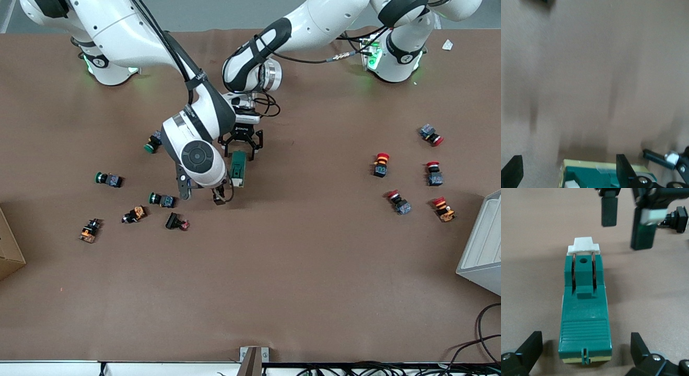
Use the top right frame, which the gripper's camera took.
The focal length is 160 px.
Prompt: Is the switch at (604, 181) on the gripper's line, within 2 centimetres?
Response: no

